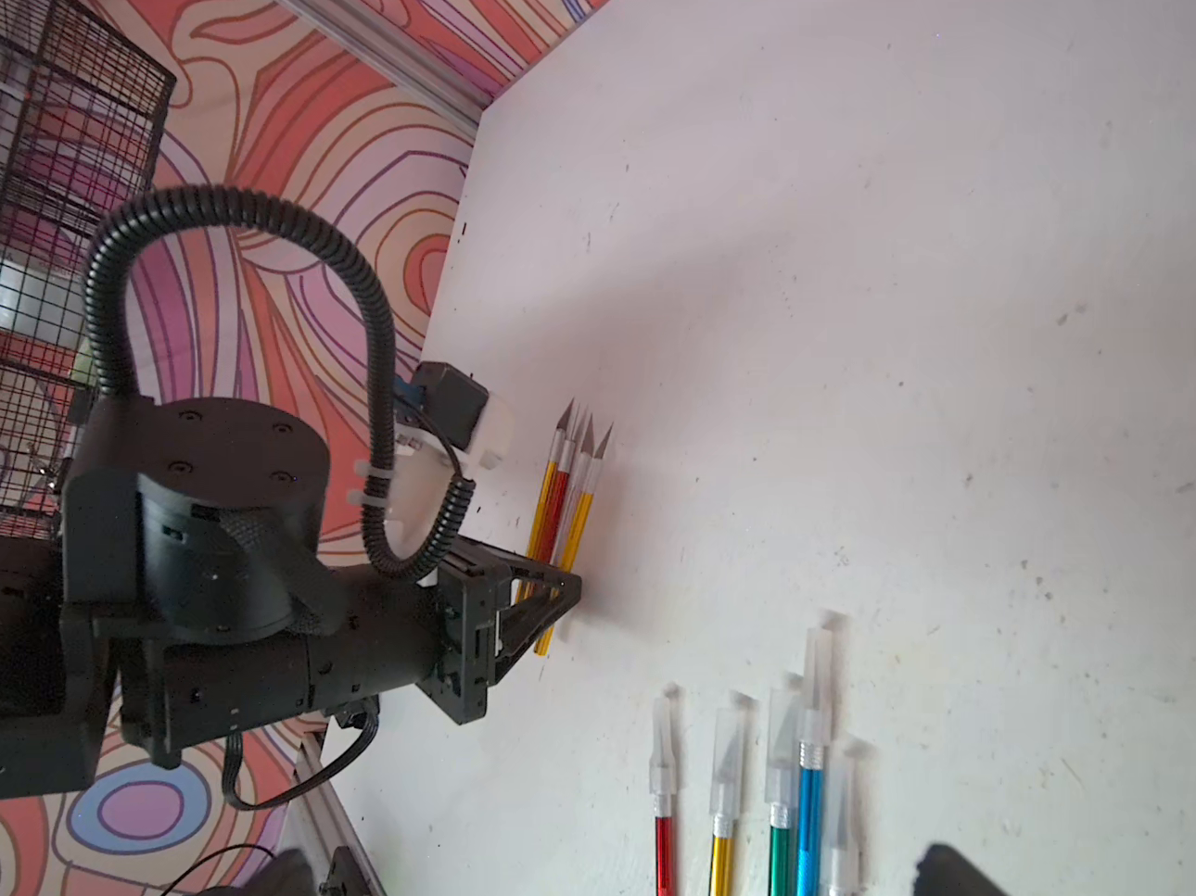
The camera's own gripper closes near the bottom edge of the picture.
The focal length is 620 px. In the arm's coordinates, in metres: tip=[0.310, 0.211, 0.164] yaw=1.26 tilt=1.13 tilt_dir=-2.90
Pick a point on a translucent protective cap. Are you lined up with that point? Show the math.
Translucent protective cap: pixel (723, 768)
Going straight down, the gripper lands at: (996, 854)
Gap right in the image ≈ -0.098 m
Gap up in the image ≈ 0.027 m
Image right, in the arm's axes = (cos(yaw), sin(yaw)) = (cos(1.26), sin(1.26)) = (0.306, 0.952)
Image up, in the arm's axes = (-sin(yaw), cos(yaw)) = (-0.952, 0.306)
Move = gap right × image right + gap up × image up = -0.098 × (0.306, 0.952) + 0.027 × (-0.952, 0.306) = (-0.056, -0.085) m
Target = tip + move = (0.310, 0.211) + (-0.056, -0.085) = (0.254, 0.126) m
Distance to move = √((-0.056)² + (-0.085)²) = 0.102 m
Lined up (within 0.02 m)? 0.102 ≥ 0.02, so no
